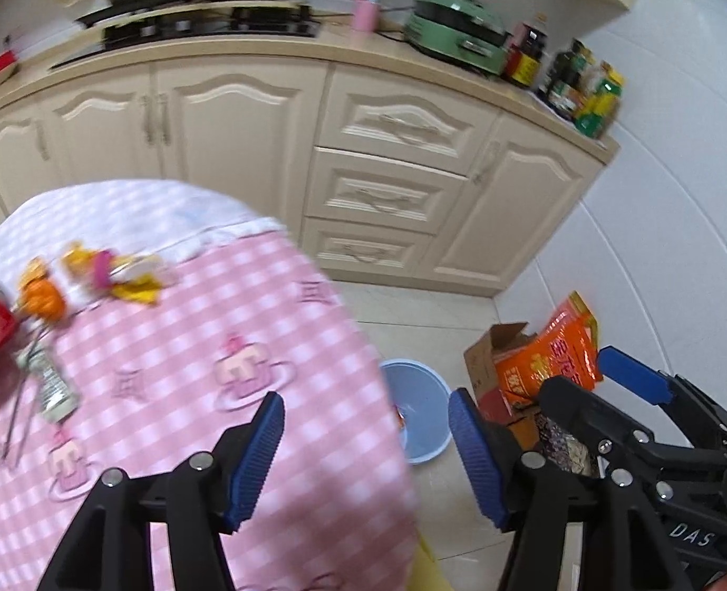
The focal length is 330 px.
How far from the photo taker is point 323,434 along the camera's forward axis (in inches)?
7.37

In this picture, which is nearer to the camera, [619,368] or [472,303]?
[619,368]

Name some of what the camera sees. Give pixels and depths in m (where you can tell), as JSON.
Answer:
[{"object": "silver packet", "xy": [48, 378]}, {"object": "pink checked tablecloth", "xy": [268, 331], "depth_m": 0.221}, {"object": "bin", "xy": [426, 415], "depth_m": 0.810}]

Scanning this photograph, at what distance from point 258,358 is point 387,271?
0.937 m

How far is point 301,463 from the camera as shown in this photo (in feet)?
0.569

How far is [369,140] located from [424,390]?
0.632 meters

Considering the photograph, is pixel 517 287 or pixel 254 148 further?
pixel 517 287

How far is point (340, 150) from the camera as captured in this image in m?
0.729

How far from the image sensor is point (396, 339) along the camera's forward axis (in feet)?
3.592

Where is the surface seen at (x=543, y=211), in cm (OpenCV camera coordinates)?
(57.4, -27.6, 90.2)

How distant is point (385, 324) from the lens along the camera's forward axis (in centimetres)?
111.9

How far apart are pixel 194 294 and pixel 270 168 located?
0.627m

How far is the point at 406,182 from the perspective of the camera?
81.8 cm

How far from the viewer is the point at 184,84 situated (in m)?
0.525

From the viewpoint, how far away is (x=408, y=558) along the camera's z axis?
0.487 ft

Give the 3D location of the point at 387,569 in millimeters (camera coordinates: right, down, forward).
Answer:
(14, 162, 142)

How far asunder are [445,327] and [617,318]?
0.627 m

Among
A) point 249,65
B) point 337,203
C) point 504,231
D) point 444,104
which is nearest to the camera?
point 249,65
